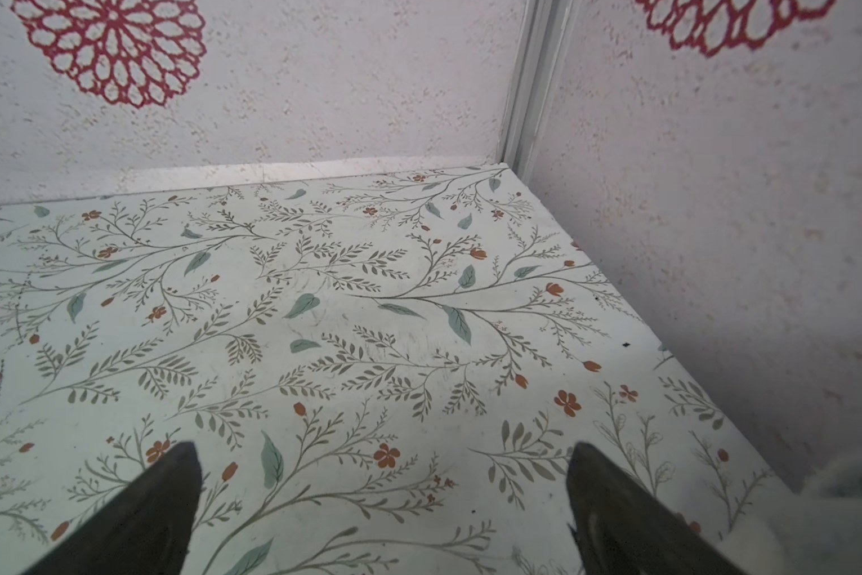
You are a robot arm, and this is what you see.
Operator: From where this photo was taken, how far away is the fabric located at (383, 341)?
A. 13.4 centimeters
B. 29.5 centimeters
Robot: B
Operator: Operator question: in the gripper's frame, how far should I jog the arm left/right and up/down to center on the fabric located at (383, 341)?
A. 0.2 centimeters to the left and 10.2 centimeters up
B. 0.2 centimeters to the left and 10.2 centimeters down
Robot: B
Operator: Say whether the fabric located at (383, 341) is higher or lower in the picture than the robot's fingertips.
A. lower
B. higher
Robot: B
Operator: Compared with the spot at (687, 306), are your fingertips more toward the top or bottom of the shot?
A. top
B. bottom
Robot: B
